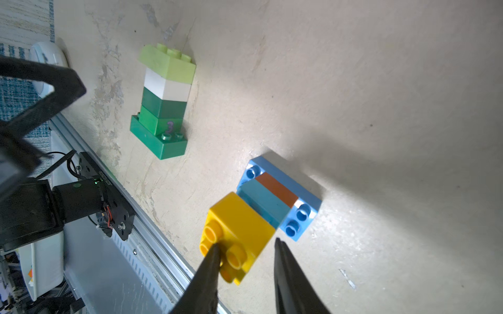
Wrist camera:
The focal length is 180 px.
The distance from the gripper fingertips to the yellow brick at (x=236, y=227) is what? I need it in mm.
Right now, the yellow brick at (x=236, y=227) is 22 millimeters from the gripper tips.

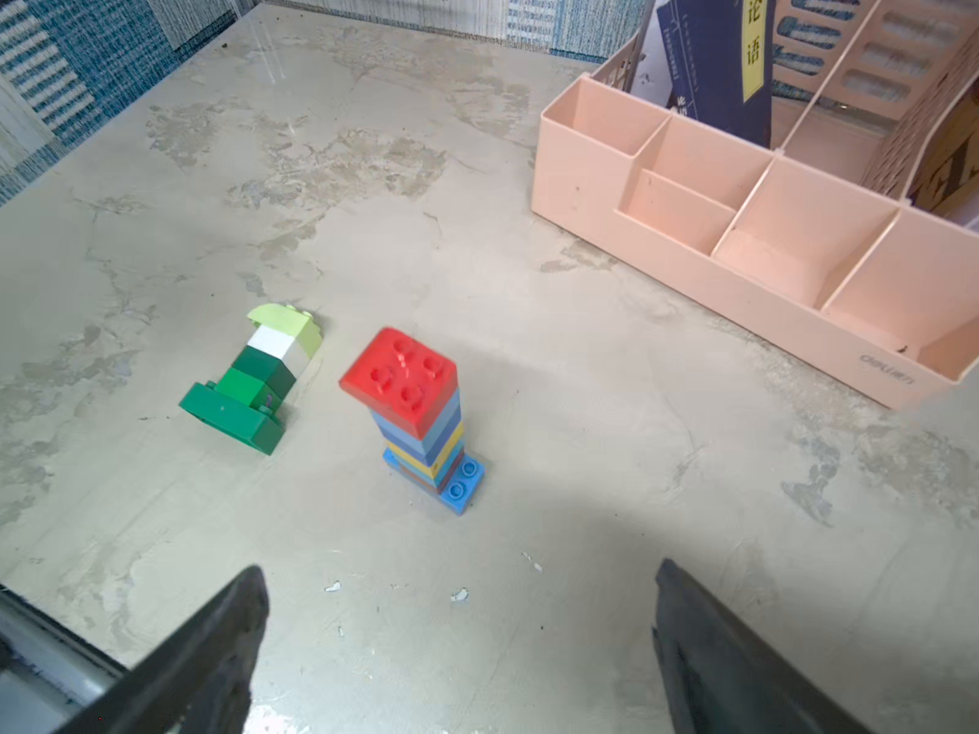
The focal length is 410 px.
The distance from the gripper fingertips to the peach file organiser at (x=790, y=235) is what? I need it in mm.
Right now, the peach file organiser at (x=790, y=235) is 370 millimeters from the gripper tips.

